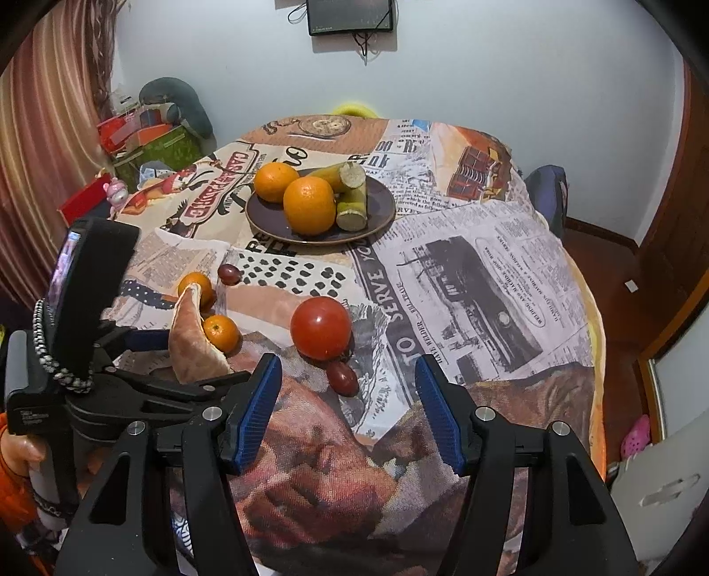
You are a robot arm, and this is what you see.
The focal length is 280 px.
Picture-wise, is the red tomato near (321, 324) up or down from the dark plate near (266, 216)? down
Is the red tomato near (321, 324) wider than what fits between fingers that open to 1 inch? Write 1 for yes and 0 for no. 1
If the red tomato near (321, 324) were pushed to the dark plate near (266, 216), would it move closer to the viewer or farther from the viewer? farther
